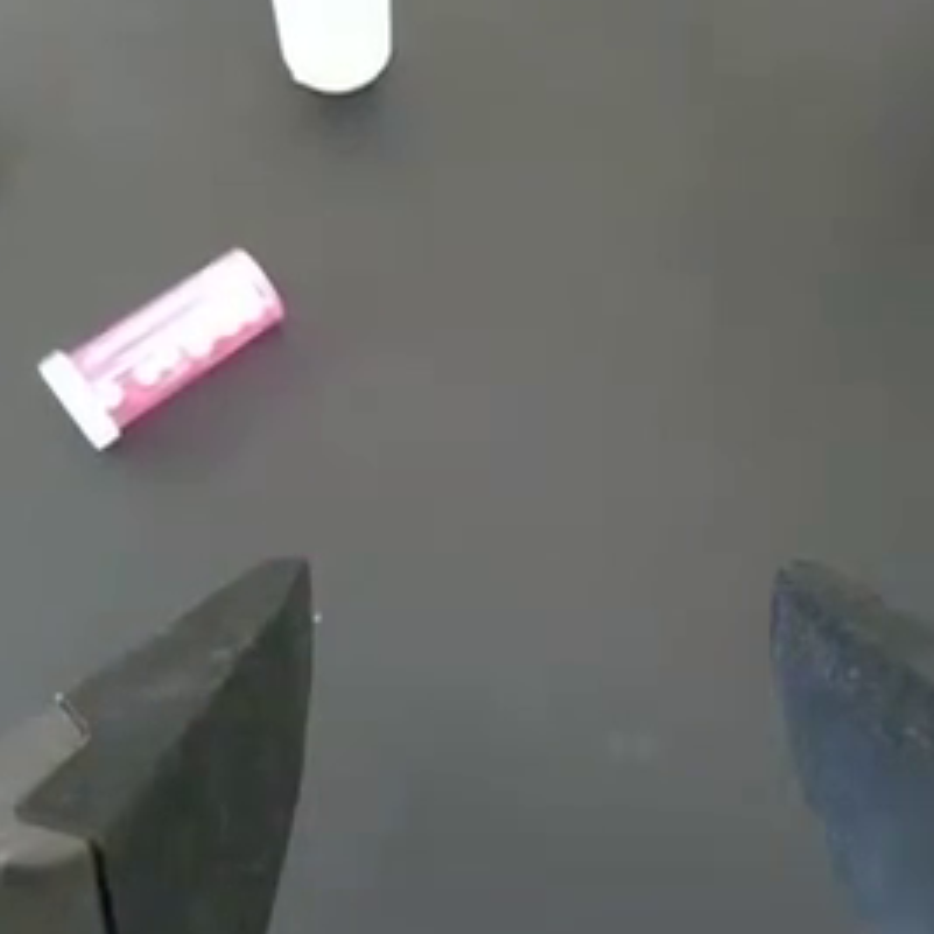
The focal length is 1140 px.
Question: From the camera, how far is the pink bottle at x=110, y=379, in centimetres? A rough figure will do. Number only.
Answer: 30

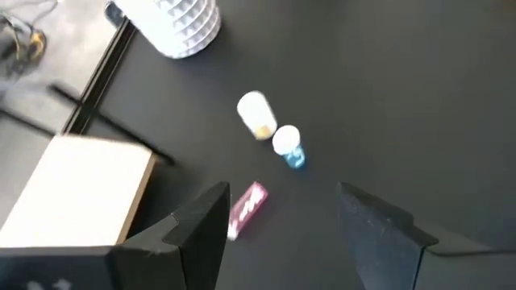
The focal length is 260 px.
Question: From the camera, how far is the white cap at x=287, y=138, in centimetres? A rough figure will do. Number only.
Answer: 26

